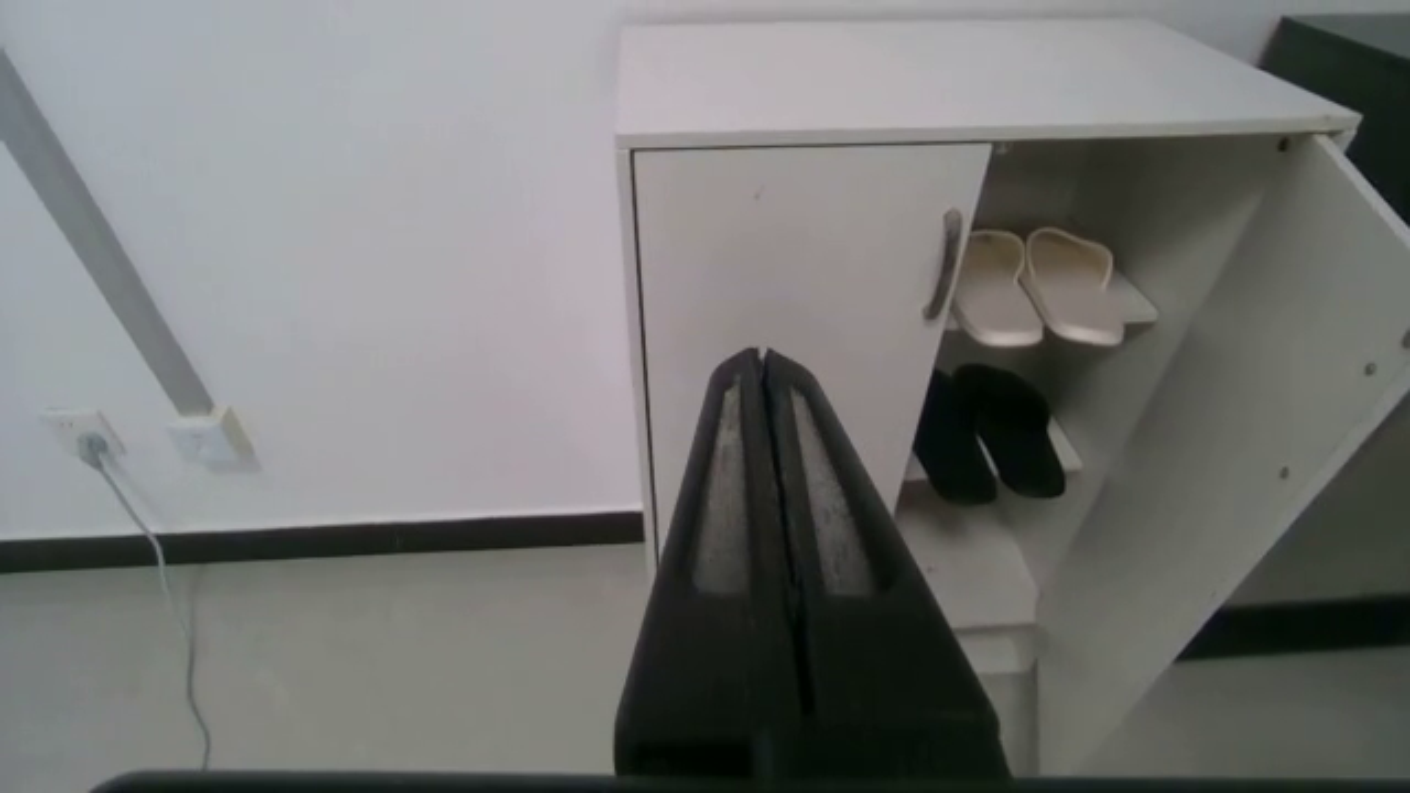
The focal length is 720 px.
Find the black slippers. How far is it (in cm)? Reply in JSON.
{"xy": [985, 430], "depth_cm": 86.4}
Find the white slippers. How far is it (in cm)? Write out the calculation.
Location: (1047, 280)
Edges: (1025, 271), (1132, 307)
Span in pixels = √((1132 − 1025)² + (307 − 271)²) = 113 px
Real span ≈ 11.1 cm
Distance = focal length × real span ÷ span in pixels = 720 × 11.1 ÷ 113 = 70.7 cm
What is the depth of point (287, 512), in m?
1.093
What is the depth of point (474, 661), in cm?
104.1
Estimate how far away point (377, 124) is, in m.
0.730
